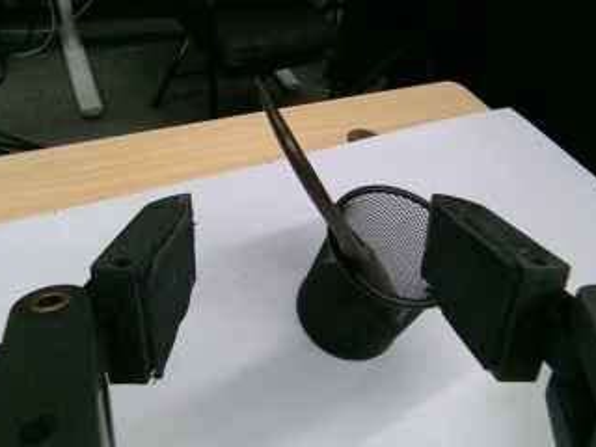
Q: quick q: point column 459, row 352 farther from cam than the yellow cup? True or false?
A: There isn't a yellow cup in this view.
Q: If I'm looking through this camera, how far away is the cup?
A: It's about 23.7 centimeters away.
